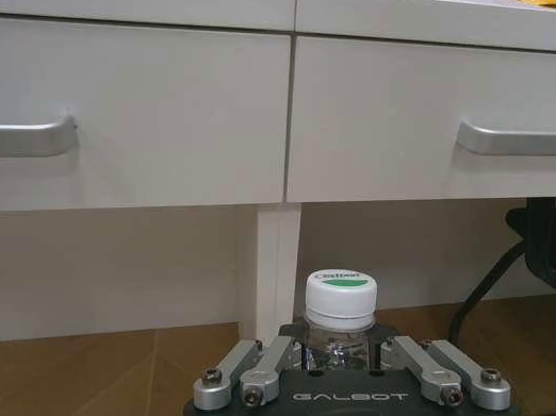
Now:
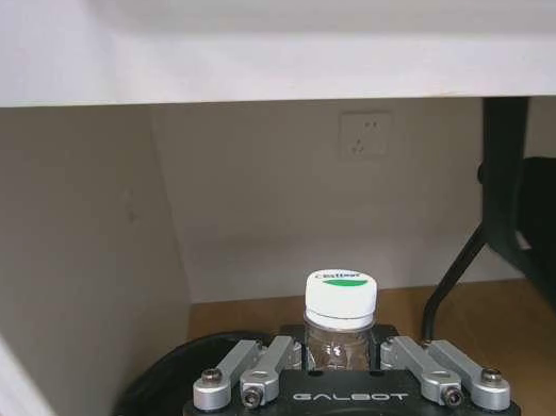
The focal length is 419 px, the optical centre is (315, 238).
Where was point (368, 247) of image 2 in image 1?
[403, 271]
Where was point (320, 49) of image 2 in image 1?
[525, 176]
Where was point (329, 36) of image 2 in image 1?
[531, 171]
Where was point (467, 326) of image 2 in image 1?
[481, 335]
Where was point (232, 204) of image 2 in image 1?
[304, 237]
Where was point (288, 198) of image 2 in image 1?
[348, 232]
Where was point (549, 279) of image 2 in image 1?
out of view
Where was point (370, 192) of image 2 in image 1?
[410, 227]
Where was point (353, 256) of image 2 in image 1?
[390, 279]
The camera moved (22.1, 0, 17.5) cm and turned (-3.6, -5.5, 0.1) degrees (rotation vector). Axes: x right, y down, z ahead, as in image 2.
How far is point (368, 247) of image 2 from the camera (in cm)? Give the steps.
In image 1: (403, 271)
Lens distortion: small
Without the rotation = (403, 271) rotated by (3.6, 5.5, -0.1) degrees = (446, 245)
Shift in x = 446 − 368 = 78 px
Pixels from centre = 446 − 315 = 131 px
Depth = (focal length × move right − pixels from centre × move ahead) ÷ shift = (419 × 22.1 − 131 × 17.5) ÷ 78 = (9259.9 − 2292.5) ÷ 78 = 6967.4 ÷ 78 = 89.3 cm
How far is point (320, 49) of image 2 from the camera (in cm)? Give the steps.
In image 1: (525, 176)
Lens distortion: small
Without the rotation = (525, 176) rotated by (3.6, 5.5, -0.1) degrees = (581, 144)
Shift in x = 581 − 320 = 261 px
Pixels from centre = 581 − 315 = 266 px
Depth = (focal length × move right − pixels from centre × move ahead) ÷ shift = (419 × 22.1 − 266 × 17.5) ÷ 261 = (9259.9 − 4655) ÷ 261 = 4604.9 ÷ 261 = 17.6 cm
